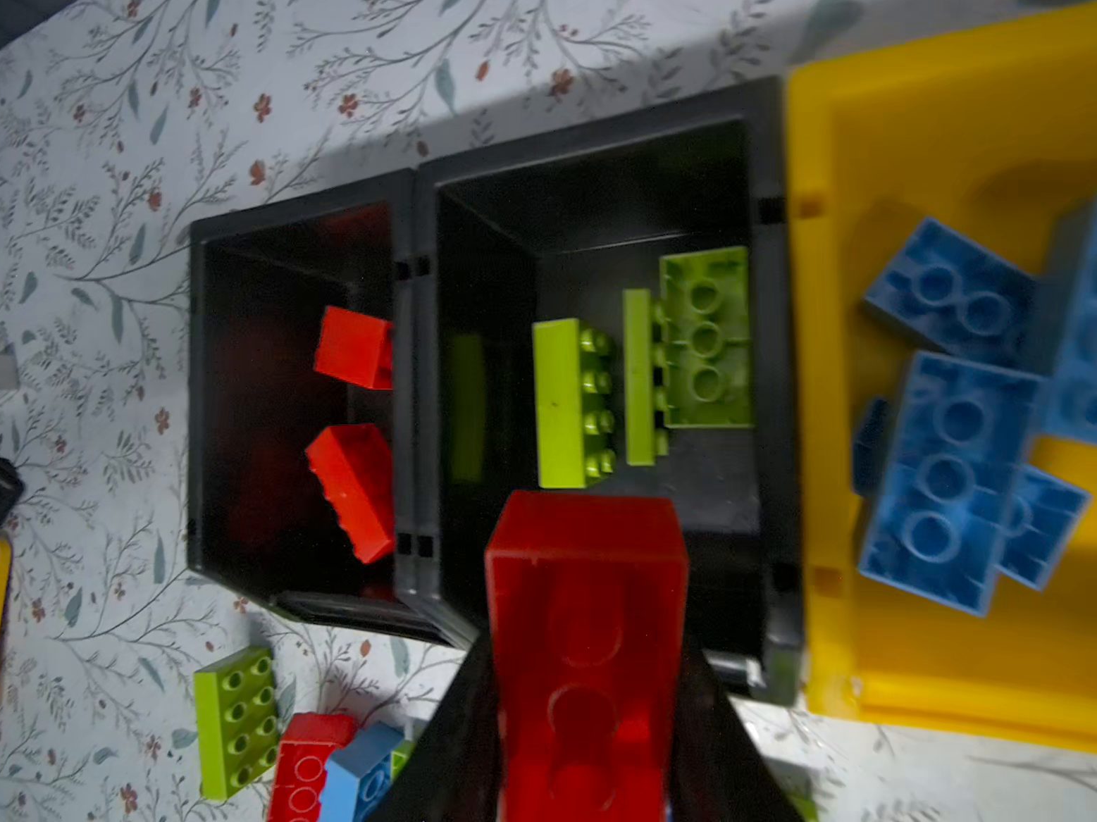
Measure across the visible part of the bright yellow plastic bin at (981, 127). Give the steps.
True size ≈ 17.6 cm
Opposite edges: (1038, 17), (1038, 742)
Size in the image = 742 - 17 = 725 px
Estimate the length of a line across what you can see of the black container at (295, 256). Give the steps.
True size ≈ 18.3 cm
Opposite edges: (290, 199), (316, 622)
Size in the image = √((316 - 290)² + (622 - 199)²) = 424 px
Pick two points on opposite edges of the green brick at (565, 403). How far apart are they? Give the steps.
True size ≈ 3.0 cm
Opposite edges: (535, 404), (606, 402)
Size in the image = √((606 - 535)² + (404 - 402)²) = 71 px
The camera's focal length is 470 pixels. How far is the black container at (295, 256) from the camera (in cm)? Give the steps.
Depth = focal length · true size / size in the image = 470 · 18.3 / 424 = 20.3 cm
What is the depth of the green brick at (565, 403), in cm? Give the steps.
Depth = focal length · true size / size in the image = 470 · 3.0 / 71 = 19.9 cm
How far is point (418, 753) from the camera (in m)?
0.07
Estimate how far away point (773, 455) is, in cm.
12.4
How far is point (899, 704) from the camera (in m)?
0.14
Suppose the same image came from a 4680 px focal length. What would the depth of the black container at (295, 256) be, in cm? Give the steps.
Depth = focal length · true size / size in the image = 4680 · 18.3 / 424 = 202.0 cm
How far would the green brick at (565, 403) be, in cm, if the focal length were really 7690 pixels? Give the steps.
Depth = focal length · true size / size in the image = 7690 · 3.0 / 71 = 324.9 cm
